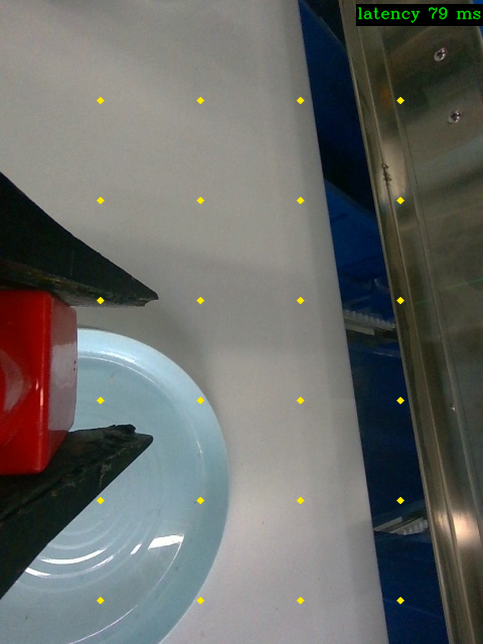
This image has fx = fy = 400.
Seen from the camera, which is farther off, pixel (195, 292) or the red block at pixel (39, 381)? Pixel (195, 292)
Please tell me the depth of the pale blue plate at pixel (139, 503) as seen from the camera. ~25.0 cm
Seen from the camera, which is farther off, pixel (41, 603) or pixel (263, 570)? Pixel (263, 570)
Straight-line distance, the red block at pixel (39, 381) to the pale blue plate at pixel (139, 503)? ~20.8 cm
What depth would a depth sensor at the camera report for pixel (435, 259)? ~30.1 cm
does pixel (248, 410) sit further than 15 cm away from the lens Yes
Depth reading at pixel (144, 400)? ~26.6 cm
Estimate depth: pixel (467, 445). ~27.3 cm
